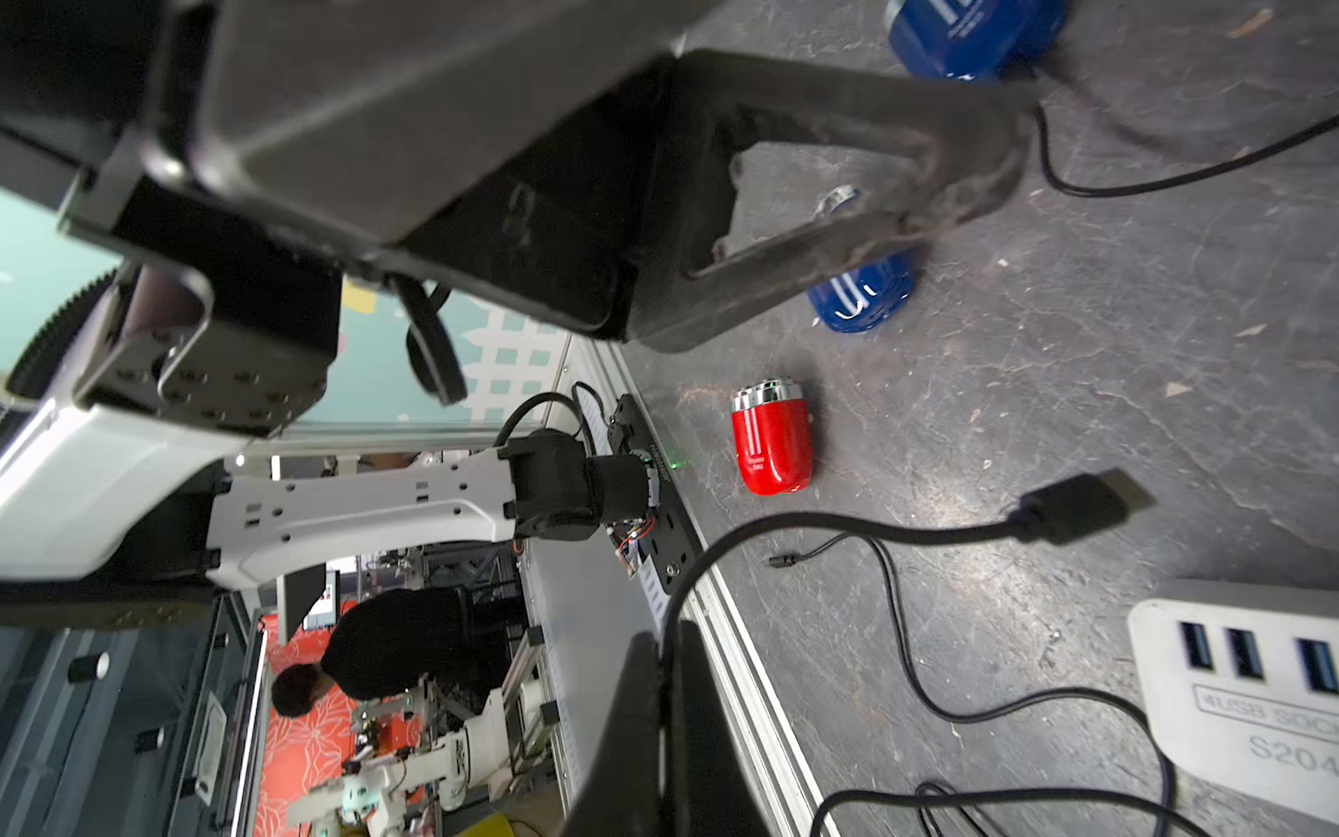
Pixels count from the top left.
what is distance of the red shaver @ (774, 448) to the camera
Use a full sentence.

The camera is separated from the red shaver @ (774, 448) by 0.30 m.

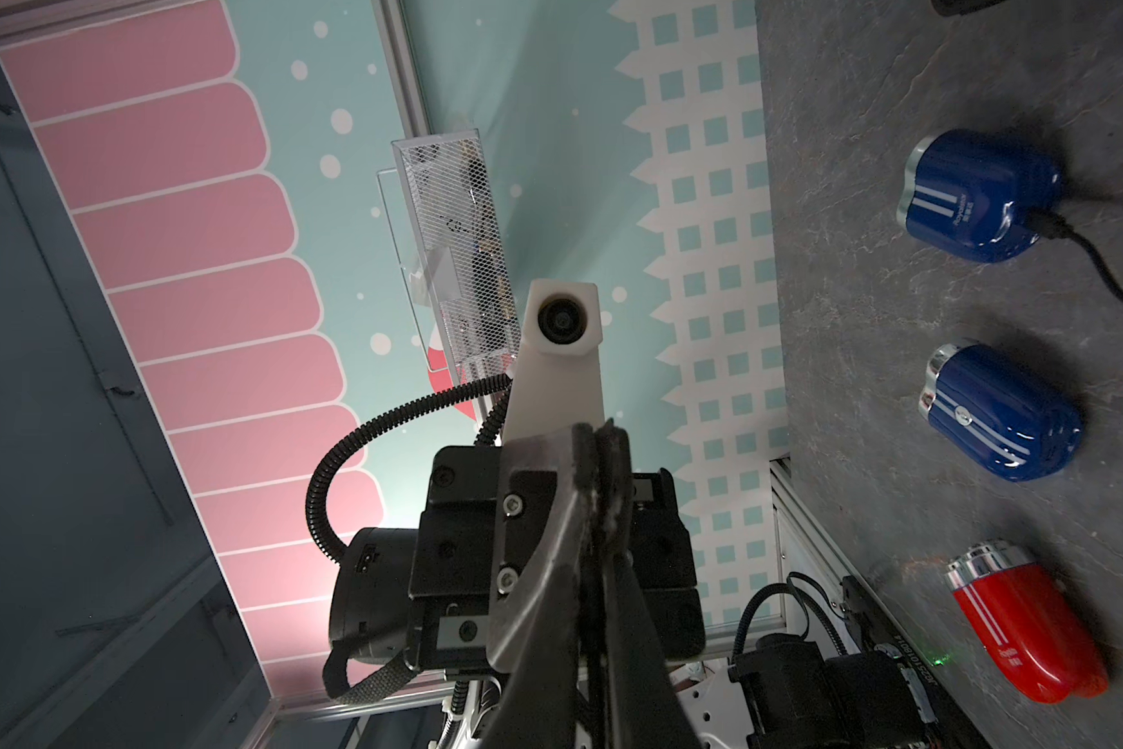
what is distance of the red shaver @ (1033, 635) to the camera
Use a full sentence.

The camera is separated from the red shaver @ (1033, 635) by 0.23 m.

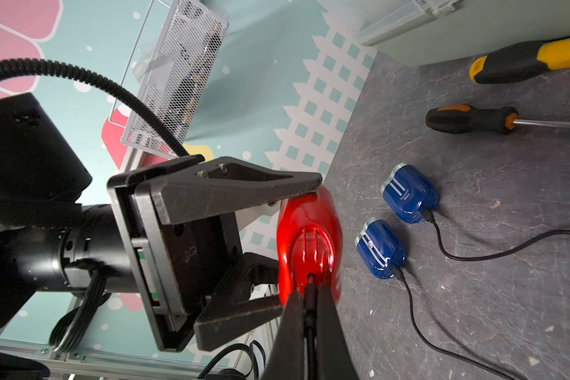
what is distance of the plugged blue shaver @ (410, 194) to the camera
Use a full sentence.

The camera is separated from the plugged blue shaver @ (410, 194) by 0.28 m.

